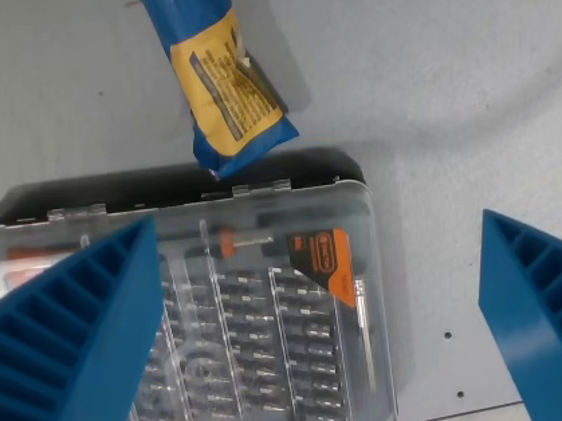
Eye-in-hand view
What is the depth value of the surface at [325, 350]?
about 14.3 inches
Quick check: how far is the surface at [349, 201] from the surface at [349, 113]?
about 1.5 inches
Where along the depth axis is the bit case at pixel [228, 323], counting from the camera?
about 14.3 inches
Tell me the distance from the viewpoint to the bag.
about 11.8 inches
